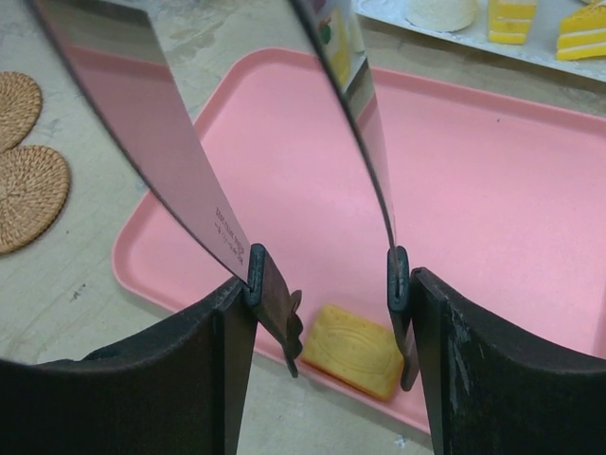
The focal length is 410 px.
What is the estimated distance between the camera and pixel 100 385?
2.05 inches

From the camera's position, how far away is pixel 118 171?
338mm

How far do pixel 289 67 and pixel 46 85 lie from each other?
23.4cm

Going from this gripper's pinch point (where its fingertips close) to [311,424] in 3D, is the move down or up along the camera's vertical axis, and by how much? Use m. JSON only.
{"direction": "down", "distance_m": 0.091}

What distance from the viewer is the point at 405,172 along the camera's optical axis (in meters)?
0.277

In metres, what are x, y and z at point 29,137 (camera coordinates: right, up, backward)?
(-0.236, 0.078, -0.377)

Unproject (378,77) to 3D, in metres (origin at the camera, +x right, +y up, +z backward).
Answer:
(0.058, 0.115, -0.312)

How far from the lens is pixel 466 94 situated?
28.4 cm

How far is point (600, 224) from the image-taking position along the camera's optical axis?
23.2cm

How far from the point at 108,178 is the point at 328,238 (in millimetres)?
187

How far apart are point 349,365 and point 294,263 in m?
0.076

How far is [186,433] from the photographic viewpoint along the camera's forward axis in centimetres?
7.9

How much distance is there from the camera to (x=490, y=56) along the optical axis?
0.305m

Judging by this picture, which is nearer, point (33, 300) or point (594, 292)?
point (594, 292)

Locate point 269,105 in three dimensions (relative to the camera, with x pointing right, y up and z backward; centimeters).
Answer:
(-2.6, 9.6, -33.0)

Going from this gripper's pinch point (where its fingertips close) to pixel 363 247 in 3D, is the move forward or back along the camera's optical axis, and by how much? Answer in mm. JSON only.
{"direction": "forward", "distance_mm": 112}

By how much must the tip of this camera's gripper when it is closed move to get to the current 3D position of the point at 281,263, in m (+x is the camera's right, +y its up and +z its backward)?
(-0.025, -0.006, -0.120)

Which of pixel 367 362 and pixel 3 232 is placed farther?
pixel 3 232

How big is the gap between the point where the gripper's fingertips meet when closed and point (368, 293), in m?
0.105

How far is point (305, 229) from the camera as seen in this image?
27.6 cm

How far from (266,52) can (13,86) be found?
24.7 centimetres

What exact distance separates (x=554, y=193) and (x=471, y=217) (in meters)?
0.055

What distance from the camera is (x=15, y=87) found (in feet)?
1.331

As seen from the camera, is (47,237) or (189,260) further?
(47,237)

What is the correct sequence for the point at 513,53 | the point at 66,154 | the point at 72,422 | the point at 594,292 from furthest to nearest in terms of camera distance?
the point at 66,154
the point at 513,53
the point at 594,292
the point at 72,422

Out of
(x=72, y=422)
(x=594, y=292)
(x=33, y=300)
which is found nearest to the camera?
(x=72, y=422)

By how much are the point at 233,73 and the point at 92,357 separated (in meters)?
0.305
